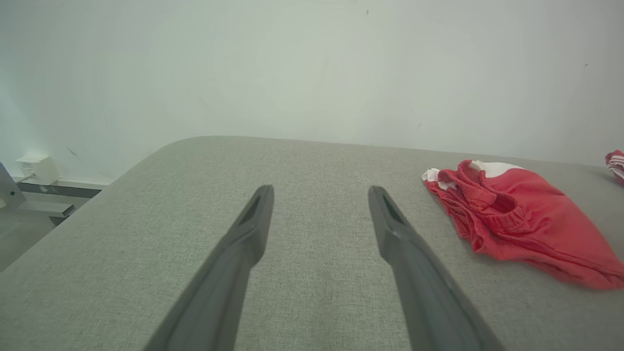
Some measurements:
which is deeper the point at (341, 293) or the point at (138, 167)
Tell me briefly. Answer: The point at (138, 167) is the farther one.
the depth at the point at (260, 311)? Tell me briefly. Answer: Close to 0.191 m.
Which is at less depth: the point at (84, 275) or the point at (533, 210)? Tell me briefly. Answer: I'd say the point at (84, 275).
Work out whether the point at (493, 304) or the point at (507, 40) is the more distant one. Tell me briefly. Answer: Looks like the point at (507, 40).
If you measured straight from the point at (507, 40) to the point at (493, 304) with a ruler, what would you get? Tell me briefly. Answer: ~0.626 m
